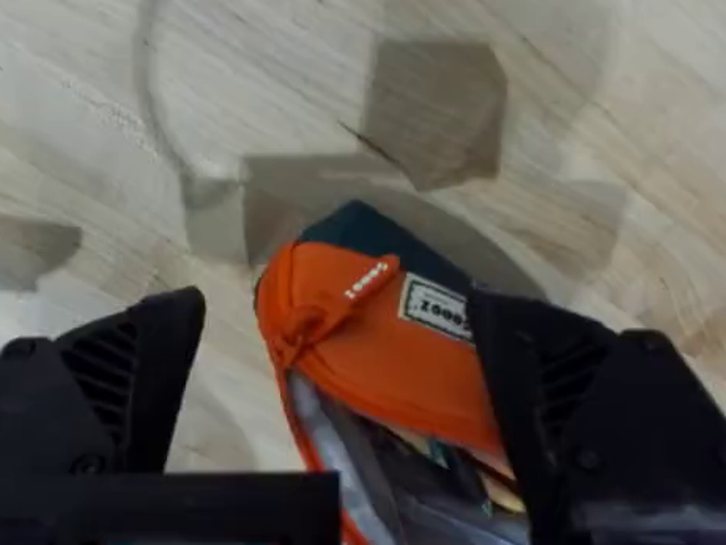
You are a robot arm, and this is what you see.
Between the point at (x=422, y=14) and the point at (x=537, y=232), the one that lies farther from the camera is the point at (x=537, y=232).
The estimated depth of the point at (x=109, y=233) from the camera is 261 millimeters.
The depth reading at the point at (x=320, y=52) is 219 millimeters.
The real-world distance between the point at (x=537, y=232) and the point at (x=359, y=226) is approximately 80 millimeters.
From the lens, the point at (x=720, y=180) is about 244 millimeters away.
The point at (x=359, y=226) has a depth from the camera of 239 millimeters.
